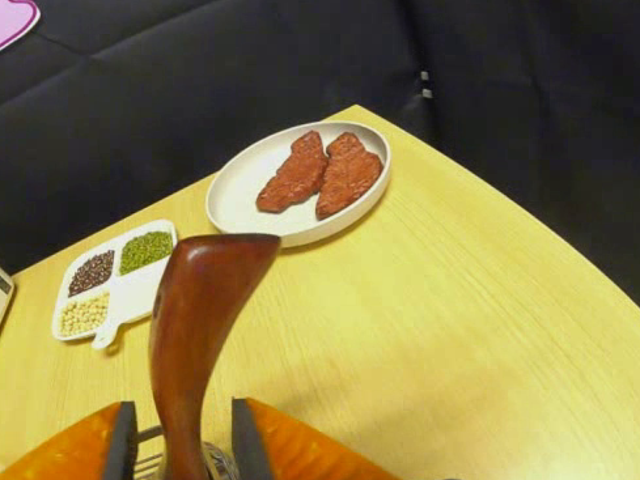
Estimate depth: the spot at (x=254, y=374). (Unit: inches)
about 10.8 in

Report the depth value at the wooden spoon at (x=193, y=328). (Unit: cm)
about 12.5 cm

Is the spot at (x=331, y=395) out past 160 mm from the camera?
yep

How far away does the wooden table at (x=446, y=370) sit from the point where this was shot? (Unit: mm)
about 237 mm

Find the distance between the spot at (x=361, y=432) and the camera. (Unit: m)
about 0.220 m

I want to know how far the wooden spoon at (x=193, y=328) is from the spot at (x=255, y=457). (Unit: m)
about 0.050 m

